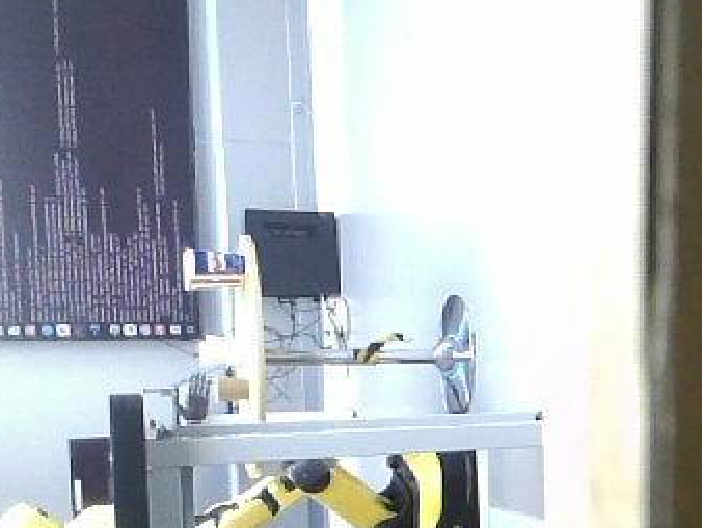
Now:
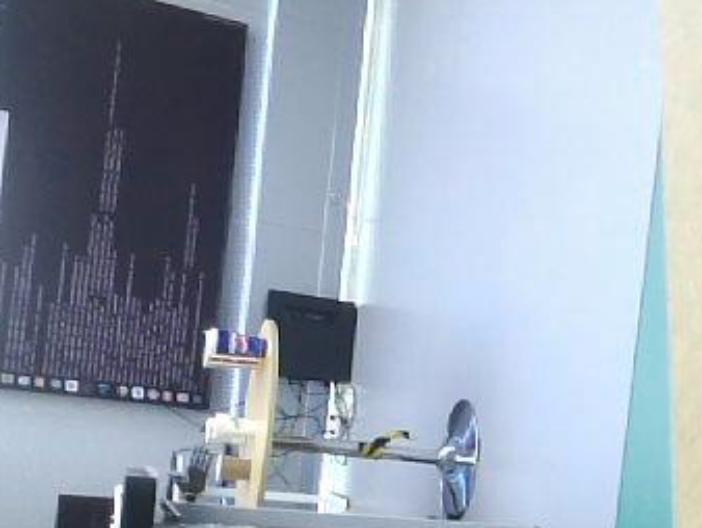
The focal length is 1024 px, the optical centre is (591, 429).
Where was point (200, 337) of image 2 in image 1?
[181, 264]
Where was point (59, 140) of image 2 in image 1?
[8, 78]
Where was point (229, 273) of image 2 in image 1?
[202, 197]
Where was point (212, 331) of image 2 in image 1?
[189, 252]
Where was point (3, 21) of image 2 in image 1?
out of view
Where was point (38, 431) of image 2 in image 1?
[37, 379]
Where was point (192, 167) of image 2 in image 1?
[147, 91]
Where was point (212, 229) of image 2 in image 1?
[178, 154]
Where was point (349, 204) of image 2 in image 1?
[314, 112]
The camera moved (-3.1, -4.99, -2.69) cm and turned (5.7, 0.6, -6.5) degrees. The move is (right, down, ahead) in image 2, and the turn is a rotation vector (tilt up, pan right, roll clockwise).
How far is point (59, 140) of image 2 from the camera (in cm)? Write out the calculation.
Match in image 1: (8, 78)
Lens distortion: too large to triangulate
Depth ≈ 449.7 cm
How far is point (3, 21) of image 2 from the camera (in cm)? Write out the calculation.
Match in image 1: out of view, so can't triangulate
Depth ≈ 440.1 cm
